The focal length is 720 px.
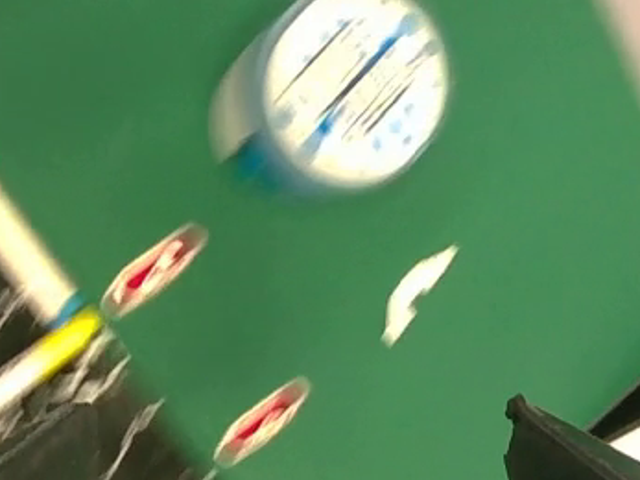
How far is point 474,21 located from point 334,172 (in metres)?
0.13

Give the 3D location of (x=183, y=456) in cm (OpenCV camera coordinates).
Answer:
(-7.2, 11.4, 36.9)

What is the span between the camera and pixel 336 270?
31.3 centimetres

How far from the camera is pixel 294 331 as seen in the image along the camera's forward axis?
1.013ft

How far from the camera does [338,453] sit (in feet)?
1.05

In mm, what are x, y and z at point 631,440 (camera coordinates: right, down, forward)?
(159, 102, 361)

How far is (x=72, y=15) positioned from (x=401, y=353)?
193 millimetres

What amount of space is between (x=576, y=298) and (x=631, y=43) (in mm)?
160

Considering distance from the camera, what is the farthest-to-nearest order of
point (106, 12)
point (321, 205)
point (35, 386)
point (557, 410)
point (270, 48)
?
point (557, 410) → point (35, 386) → point (321, 205) → point (106, 12) → point (270, 48)

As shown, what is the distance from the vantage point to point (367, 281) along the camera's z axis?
31.9 centimetres

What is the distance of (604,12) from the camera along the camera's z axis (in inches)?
14.34

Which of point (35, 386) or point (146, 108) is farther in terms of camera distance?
point (35, 386)

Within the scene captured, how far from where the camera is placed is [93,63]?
0.913 ft

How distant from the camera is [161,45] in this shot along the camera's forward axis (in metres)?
0.29

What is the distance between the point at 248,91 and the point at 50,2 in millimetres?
84

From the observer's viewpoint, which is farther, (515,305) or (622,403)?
(622,403)

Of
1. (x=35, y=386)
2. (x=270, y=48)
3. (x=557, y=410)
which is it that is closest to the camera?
(x=270, y=48)

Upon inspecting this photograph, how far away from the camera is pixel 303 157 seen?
9.56 inches

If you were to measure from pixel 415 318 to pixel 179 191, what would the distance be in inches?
4.71

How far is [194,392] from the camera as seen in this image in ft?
0.97

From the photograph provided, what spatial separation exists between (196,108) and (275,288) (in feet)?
0.26

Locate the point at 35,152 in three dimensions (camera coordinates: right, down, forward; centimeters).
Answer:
(-10.7, -3.3, 27.4)

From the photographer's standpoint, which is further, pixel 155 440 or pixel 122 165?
pixel 155 440
